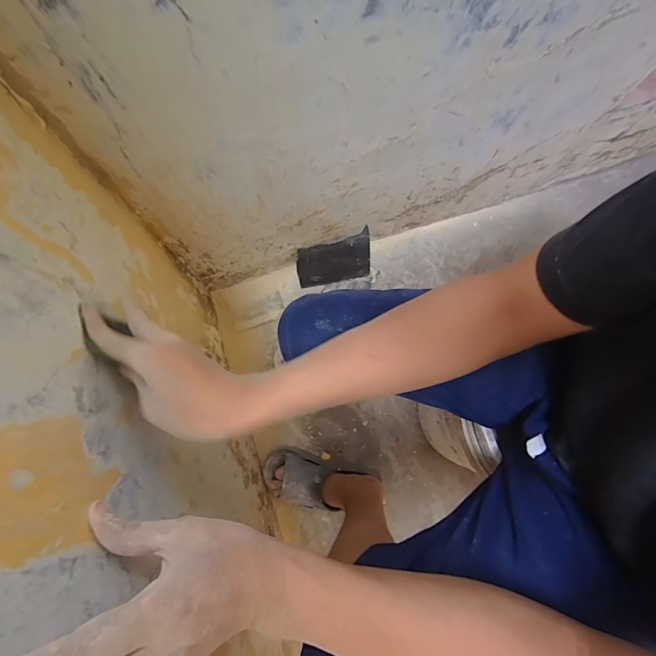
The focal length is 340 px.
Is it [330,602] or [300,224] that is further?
[300,224]

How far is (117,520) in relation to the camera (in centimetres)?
23.9

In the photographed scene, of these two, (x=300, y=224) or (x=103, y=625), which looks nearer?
(x=103, y=625)

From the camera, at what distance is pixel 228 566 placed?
0.739 feet

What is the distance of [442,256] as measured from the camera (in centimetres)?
96.0

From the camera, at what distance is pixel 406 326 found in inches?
12.22

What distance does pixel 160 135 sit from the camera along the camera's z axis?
0.416m

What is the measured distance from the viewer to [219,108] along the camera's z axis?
0.408 m

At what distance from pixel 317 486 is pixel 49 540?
58.9 cm

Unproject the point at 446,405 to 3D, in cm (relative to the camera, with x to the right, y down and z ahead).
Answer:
(14.5, 9.5, 42.0)

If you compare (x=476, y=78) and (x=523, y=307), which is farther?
(x=476, y=78)

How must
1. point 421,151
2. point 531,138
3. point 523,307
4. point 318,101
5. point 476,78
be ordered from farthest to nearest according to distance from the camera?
1. point 531,138
2. point 421,151
3. point 476,78
4. point 318,101
5. point 523,307

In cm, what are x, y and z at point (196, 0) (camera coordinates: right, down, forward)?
(-11.5, -28.7, 30.0)

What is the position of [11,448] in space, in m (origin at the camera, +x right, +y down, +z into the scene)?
(-0.183, 0.070, 0.196)

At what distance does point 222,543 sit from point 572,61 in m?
0.798

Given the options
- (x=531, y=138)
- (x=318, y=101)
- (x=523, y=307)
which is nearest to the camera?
(x=523, y=307)

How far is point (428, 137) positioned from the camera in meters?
0.605

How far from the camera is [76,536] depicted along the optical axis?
220 millimetres

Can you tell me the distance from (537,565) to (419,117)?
1.971 ft

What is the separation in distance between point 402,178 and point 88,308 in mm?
607

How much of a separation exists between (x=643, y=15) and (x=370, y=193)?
0.462m

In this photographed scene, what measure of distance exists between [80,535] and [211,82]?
436 millimetres

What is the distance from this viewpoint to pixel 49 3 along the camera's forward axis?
270 mm
